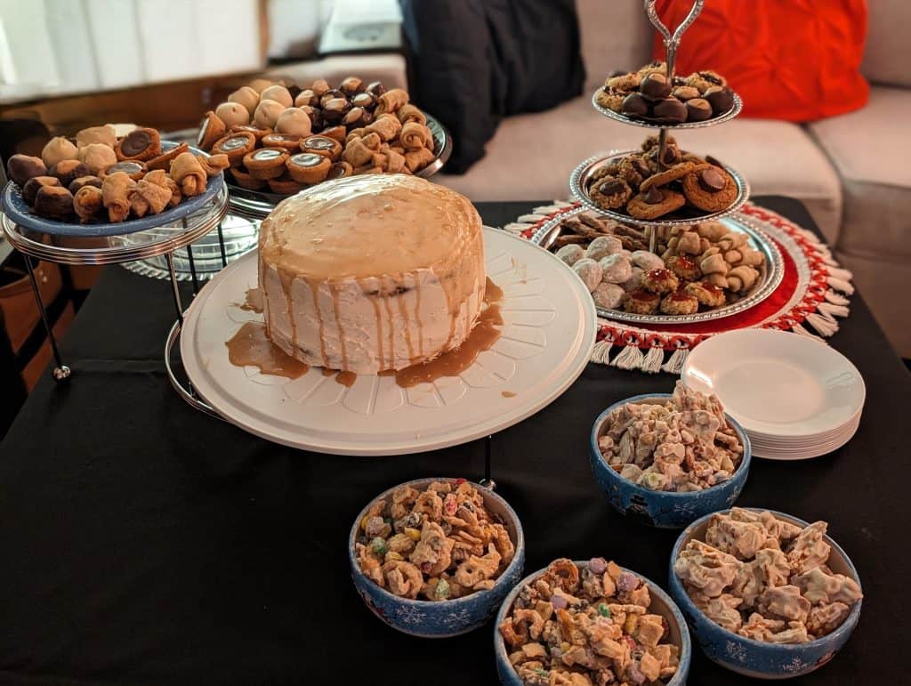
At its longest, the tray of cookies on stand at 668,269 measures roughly 0.9 ft.
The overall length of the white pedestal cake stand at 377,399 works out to 1.2 ft.
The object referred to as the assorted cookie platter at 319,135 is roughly 0.9 ft long.
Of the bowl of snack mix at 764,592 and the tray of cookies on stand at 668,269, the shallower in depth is the bowl of snack mix.
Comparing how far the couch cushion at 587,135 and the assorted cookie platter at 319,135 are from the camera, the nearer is the assorted cookie platter.
